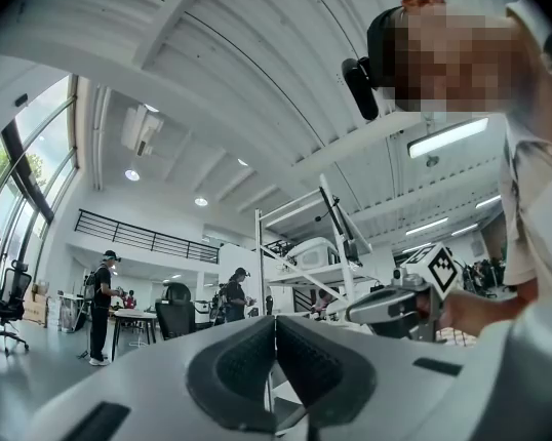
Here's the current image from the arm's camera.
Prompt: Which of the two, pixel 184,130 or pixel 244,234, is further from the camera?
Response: The farther one is pixel 244,234.

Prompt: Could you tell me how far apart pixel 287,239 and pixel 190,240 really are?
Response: Close to 6.60 m.

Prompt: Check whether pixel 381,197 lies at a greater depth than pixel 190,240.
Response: no

